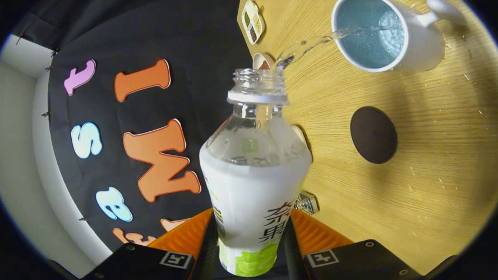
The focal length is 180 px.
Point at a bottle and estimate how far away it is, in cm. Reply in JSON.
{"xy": [254, 187], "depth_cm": 7.8}
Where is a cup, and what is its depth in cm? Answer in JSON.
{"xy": [381, 32], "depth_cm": 14.1}
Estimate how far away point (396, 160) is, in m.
0.202
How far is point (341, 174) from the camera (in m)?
0.351
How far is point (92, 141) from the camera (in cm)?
69.0
